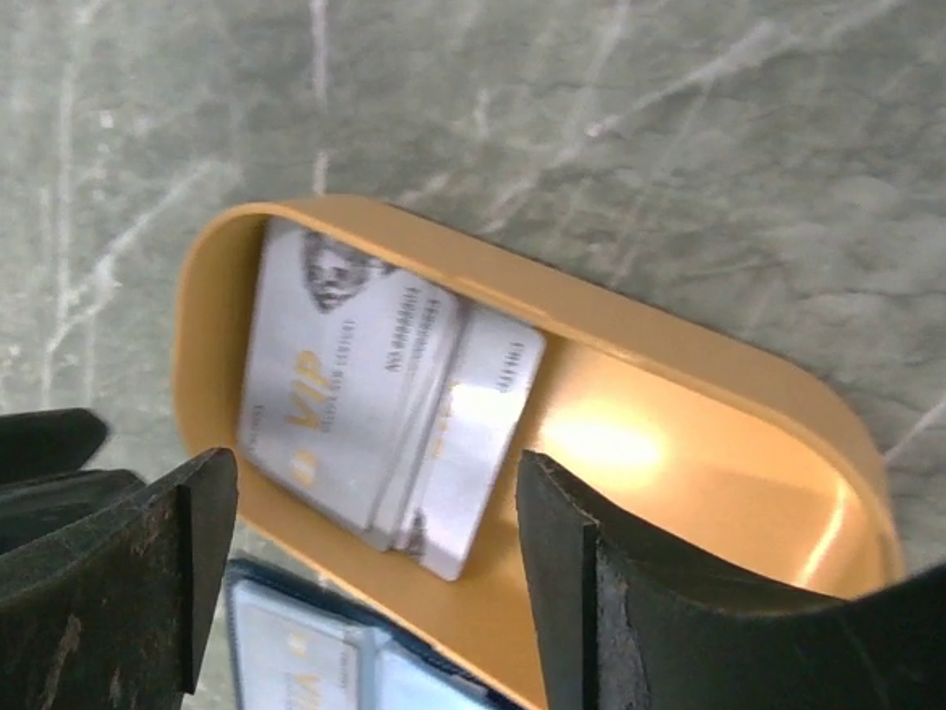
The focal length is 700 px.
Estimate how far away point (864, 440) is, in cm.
15.2
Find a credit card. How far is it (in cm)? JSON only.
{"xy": [502, 345], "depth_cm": 17.8}
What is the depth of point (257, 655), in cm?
29.4
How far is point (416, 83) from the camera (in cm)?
19.2
